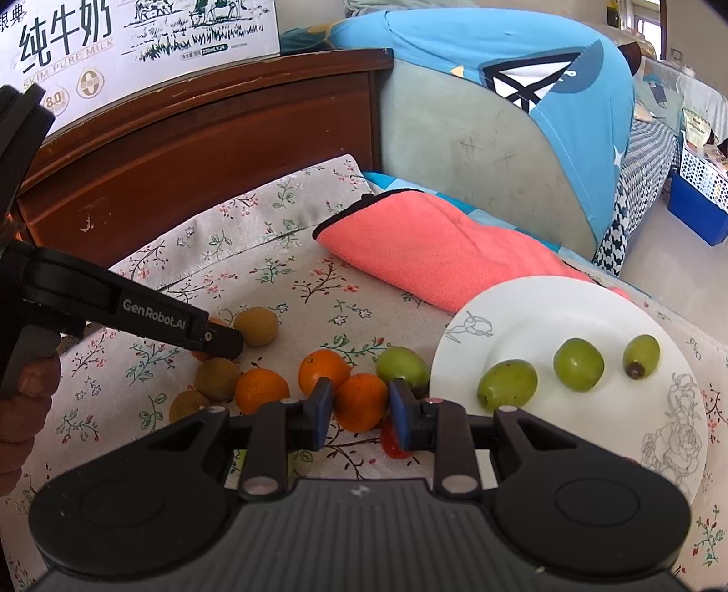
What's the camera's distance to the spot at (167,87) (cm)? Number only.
22.2
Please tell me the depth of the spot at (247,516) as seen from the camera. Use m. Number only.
0.047
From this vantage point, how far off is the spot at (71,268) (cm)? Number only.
8.1
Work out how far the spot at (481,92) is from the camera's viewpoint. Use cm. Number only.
29.4
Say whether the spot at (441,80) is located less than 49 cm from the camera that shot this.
Yes.
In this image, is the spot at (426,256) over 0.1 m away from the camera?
Yes.
